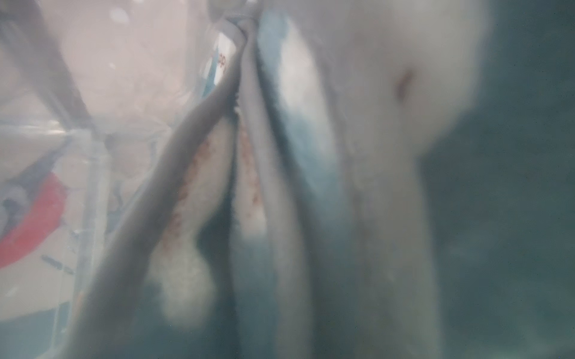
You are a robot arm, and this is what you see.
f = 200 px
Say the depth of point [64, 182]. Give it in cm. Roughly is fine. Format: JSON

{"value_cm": 57}

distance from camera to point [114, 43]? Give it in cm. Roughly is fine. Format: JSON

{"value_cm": 47}

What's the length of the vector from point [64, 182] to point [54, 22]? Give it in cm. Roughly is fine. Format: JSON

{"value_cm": 38}

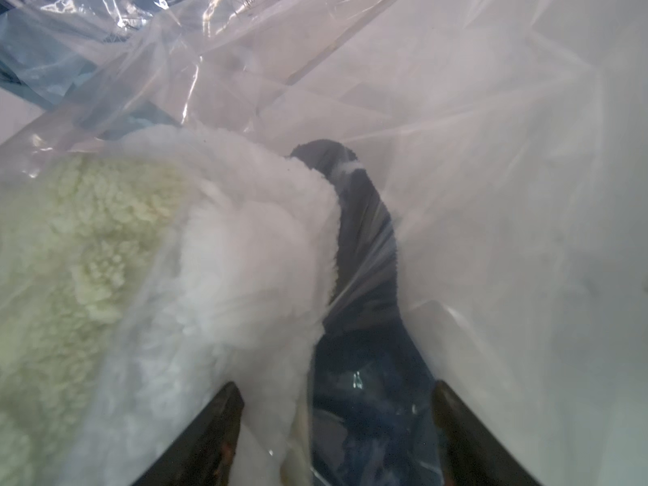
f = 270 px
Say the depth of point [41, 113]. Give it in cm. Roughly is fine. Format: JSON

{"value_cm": 30}

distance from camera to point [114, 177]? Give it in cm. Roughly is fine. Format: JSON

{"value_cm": 9}

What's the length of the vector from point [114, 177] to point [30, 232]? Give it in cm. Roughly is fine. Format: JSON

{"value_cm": 3}

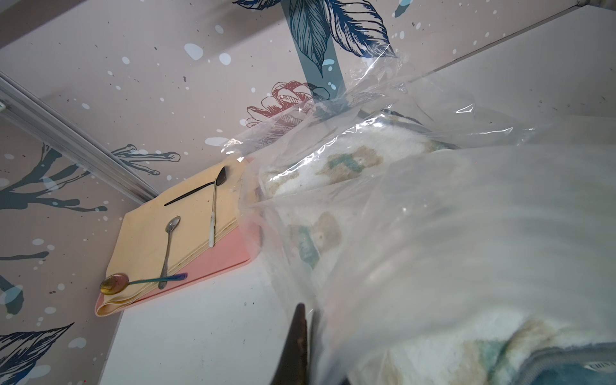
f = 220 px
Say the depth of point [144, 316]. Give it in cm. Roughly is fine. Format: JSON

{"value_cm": 40}

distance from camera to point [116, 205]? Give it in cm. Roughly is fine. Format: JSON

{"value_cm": 56}

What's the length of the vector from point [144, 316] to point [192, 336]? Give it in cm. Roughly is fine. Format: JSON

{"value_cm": 13}

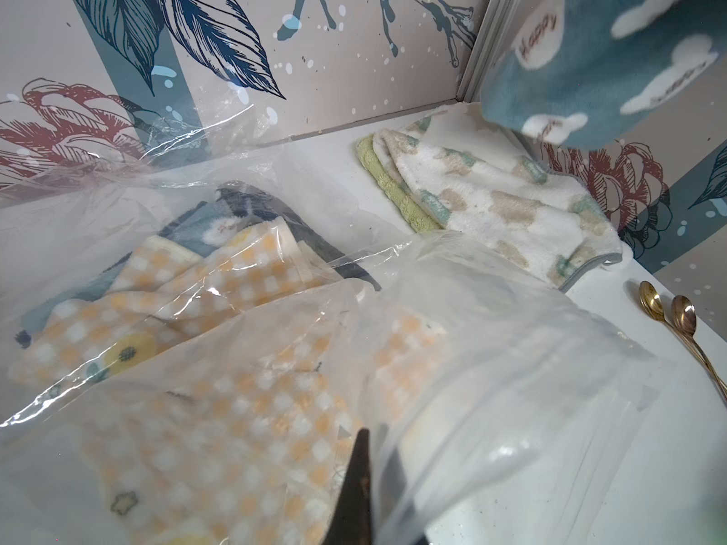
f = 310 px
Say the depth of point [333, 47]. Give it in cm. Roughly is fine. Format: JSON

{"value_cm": 50}

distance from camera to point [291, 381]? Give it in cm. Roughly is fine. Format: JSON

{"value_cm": 28}

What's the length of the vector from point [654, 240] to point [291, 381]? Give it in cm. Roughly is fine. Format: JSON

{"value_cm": 64}

